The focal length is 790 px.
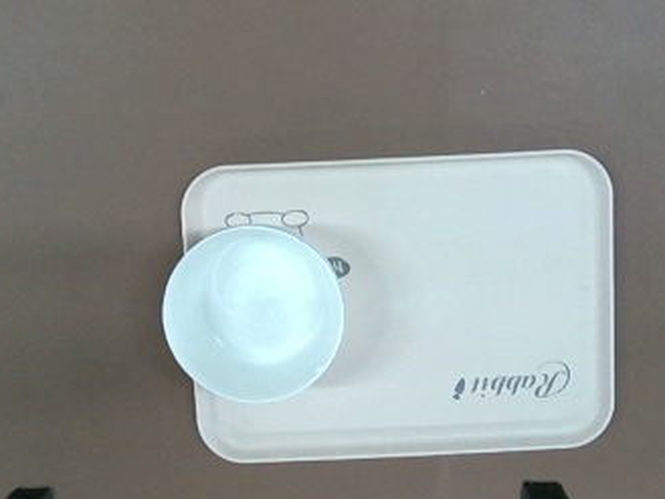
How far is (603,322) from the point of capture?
0.571 metres

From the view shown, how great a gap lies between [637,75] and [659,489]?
1.014ft

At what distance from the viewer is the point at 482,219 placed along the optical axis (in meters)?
0.560

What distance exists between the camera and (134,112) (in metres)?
0.553

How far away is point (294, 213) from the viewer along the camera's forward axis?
0.562 metres

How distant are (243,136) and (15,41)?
174 millimetres

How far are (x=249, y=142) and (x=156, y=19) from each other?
0.108m

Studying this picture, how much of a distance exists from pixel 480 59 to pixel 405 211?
0.390ft

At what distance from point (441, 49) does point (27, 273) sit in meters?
0.340

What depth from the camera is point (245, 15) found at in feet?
1.770

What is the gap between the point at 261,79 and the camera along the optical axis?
0.547m

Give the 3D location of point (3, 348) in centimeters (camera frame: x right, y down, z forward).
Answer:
(-24.4, 7.3, 58.6)

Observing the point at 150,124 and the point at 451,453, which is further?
the point at 451,453

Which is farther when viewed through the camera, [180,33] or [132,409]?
[132,409]

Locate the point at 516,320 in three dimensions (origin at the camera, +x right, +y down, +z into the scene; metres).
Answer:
(0.134, 0.051, 0.572)

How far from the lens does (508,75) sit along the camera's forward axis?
21.39 inches

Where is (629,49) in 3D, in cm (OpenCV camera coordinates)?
(20.9, -14.1, 53.9)

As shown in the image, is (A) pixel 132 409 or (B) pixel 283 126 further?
(A) pixel 132 409

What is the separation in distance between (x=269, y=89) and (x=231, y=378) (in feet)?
0.665

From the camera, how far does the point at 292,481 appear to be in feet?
1.966

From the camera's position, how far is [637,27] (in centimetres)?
53.6
